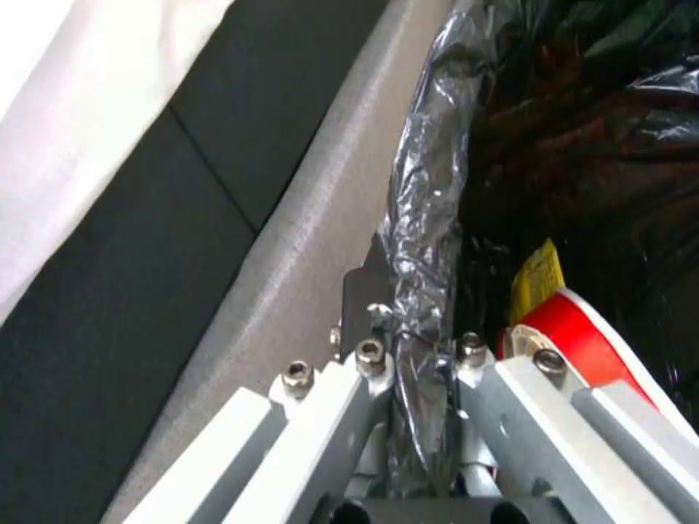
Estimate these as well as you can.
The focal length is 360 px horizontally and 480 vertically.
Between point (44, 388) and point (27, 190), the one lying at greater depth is point (44, 388).
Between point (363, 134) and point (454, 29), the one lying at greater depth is point (363, 134).
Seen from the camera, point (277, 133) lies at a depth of 33.5 cm.
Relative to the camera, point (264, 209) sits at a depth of 34.1 cm.
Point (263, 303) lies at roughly 32.5 cm from the camera.
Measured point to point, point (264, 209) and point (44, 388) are 19.2 cm apart.
